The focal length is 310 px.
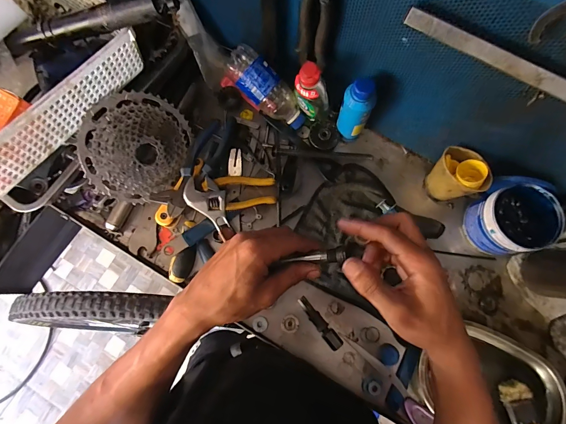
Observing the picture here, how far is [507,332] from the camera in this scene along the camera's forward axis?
50.8 cm

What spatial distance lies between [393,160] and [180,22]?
1.444 feet

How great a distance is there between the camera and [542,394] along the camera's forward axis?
0.474m

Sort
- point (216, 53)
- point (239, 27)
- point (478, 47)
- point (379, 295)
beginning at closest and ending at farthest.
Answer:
1. point (379, 295)
2. point (478, 47)
3. point (239, 27)
4. point (216, 53)

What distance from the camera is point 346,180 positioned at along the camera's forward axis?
565 millimetres

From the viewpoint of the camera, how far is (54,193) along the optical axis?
18.31 inches

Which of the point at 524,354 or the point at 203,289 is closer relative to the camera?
the point at 203,289

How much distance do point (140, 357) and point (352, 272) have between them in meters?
0.219

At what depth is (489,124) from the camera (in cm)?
45.1

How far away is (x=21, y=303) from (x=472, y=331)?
0.955 meters

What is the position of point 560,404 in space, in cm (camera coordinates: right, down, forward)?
(41.5, 28.9, 46.1)

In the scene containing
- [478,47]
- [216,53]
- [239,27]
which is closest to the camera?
[478,47]

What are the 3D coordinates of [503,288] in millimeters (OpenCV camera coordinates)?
(377, 132, 527)

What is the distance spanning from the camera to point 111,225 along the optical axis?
535 millimetres

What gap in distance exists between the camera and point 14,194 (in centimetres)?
45.8

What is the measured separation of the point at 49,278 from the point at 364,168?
56.20 inches

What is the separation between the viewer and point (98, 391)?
1.011 feet

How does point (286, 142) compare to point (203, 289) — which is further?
point (286, 142)

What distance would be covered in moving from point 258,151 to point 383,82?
0.241 meters

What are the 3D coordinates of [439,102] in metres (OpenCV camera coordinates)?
(0.235, -0.164, 0.463)

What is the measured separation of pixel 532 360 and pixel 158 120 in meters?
0.695

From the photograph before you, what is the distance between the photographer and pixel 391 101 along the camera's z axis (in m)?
0.503

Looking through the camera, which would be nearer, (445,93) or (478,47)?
(478,47)
